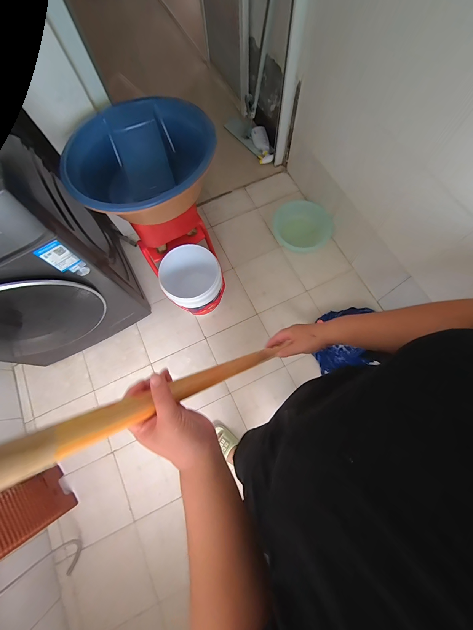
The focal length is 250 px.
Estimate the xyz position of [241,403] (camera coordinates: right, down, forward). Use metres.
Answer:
(0.023, 0.434, 1.225)

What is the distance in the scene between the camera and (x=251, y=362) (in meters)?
0.48

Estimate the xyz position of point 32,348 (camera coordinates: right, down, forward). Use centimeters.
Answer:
(-86.6, 14.1, 105.7)

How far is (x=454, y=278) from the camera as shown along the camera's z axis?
92.5 cm

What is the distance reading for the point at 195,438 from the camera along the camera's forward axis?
26.6cm

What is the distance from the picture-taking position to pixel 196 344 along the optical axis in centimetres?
130.8

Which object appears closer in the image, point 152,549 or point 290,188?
point 152,549

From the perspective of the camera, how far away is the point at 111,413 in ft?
0.79

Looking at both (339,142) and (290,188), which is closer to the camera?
(339,142)

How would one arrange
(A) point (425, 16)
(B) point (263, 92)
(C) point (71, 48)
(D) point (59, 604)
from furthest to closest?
(B) point (263, 92), (D) point (59, 604), (C) point (71, 48), (A) point (425, 16)

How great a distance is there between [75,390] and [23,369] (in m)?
0.28

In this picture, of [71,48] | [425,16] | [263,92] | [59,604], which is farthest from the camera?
[263,92]

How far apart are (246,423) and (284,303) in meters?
0.64

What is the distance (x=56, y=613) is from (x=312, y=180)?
2.28 meters

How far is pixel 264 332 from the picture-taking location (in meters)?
1.30

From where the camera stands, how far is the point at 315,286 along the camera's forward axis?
54.00 inches

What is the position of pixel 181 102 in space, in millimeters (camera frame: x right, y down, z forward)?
(-192, -741, 867)

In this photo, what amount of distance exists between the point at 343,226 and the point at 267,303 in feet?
1.79

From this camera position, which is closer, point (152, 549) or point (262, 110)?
point (152, 549)

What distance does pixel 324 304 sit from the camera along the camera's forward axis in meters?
1.35

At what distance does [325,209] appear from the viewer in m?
1.36

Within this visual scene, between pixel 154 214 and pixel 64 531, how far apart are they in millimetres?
1365

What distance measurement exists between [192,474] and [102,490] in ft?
4.29
